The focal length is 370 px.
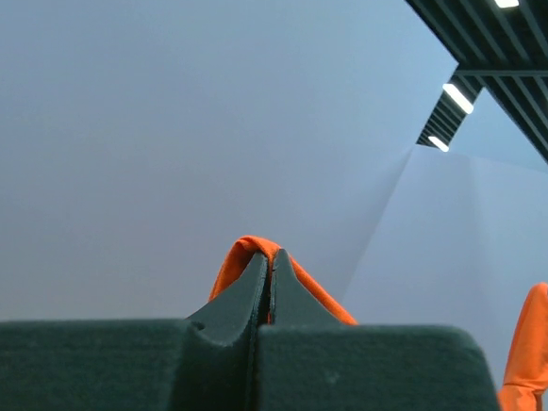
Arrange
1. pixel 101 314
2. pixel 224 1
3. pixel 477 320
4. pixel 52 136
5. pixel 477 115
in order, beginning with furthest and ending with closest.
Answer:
pixel 477 115
pixel 477 320
pixel 101 314
pixel 224 1
pixel 52 136

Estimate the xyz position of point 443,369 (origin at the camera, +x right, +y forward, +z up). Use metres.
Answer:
(0.014, 0.030, -0.014)

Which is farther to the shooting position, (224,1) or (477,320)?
(477,320)

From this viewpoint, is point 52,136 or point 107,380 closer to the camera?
point 107,380

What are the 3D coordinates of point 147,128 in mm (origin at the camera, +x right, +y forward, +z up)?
(-250, 739, 152)

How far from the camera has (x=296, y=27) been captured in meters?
0.82

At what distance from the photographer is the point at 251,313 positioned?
0.271 ft

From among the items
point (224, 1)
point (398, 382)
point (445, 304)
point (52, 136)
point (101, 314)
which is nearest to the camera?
point (398, 382)

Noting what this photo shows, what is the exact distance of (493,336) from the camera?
2.775 feet

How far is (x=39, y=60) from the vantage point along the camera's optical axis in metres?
0.62

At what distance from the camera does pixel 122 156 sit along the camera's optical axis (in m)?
0.73

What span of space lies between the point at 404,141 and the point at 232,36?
61.9cm

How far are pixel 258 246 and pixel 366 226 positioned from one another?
3.471 feet

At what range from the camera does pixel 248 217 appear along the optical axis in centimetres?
92.4

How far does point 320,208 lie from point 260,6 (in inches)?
20.61

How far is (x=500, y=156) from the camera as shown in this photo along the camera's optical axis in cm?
130.9

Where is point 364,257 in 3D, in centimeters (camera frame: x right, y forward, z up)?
(29.5, 119.0, -17.1)

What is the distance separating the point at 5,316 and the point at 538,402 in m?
0.87

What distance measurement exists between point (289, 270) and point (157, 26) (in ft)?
2.32

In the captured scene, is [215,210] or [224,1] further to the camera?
[215,210]

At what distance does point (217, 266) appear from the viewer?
927 millimetres

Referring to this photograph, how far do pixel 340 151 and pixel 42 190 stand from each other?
2.277 feet

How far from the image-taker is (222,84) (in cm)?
78.2
